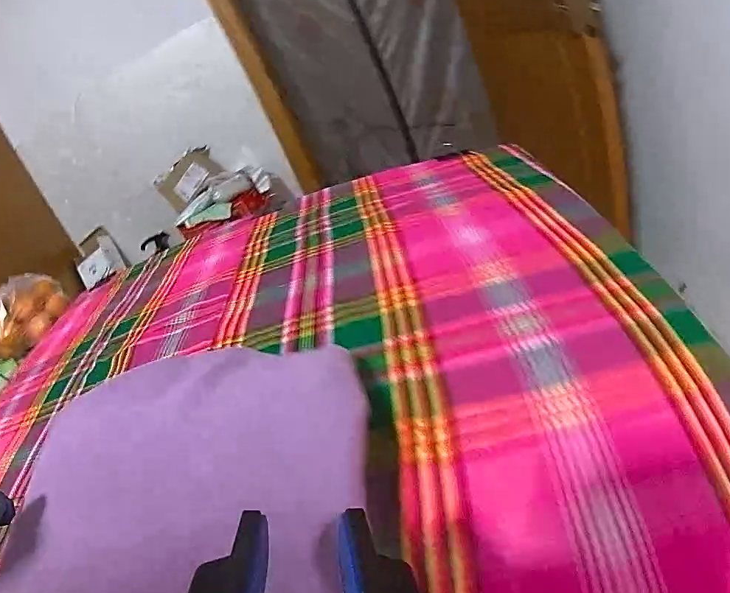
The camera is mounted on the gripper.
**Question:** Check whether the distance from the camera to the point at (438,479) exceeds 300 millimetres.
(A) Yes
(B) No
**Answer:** B

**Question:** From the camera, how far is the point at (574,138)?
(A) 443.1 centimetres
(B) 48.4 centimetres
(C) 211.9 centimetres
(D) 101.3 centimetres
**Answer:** D

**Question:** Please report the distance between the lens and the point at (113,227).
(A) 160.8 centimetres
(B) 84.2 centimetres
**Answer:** A

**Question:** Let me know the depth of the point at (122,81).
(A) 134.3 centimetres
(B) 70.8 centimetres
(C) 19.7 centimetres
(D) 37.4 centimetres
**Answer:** A

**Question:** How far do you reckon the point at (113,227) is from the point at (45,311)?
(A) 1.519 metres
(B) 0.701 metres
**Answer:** B

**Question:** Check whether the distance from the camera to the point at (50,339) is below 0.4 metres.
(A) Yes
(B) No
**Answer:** B

